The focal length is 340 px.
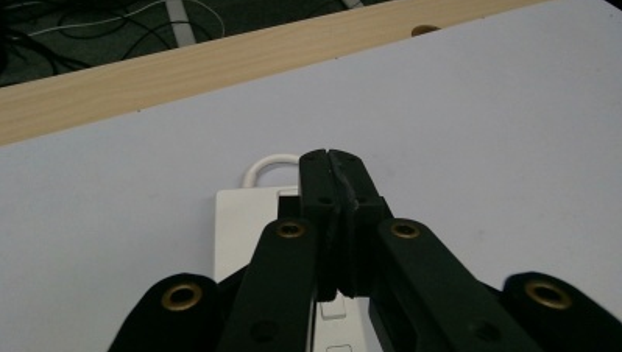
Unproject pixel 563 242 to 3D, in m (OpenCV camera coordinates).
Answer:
(0.191, 0.050, 0.258)

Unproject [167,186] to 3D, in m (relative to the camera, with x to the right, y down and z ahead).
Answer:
(-0.111, 0.008, 0.259)

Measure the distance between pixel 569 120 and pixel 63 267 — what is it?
444 millimetres

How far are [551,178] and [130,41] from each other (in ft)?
5.116

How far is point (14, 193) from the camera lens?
0.247m

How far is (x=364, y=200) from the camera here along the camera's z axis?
84 millimetres

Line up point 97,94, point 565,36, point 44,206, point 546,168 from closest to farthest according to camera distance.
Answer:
point 44,206 → point 546,168 → point 97,94 → point 565,36

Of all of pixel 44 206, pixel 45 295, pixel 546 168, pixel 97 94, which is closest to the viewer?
pixel 45 295

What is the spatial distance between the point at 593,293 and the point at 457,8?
363 mm

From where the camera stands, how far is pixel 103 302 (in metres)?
0.212

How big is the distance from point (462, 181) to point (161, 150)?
0.817 ft

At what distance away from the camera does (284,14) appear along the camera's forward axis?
1.546 m

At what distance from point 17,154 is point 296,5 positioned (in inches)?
61.08

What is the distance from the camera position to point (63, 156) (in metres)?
0.267

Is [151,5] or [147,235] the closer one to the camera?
[147,235]

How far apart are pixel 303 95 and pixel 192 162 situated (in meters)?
0.119

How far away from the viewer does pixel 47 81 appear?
336 mm

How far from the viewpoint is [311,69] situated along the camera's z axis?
0.338m

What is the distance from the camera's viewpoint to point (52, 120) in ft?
1.014

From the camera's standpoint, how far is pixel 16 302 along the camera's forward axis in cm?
20.8

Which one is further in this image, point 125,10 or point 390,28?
point 125,10

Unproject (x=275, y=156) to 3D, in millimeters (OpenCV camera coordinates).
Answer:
(-29, -16, 271)
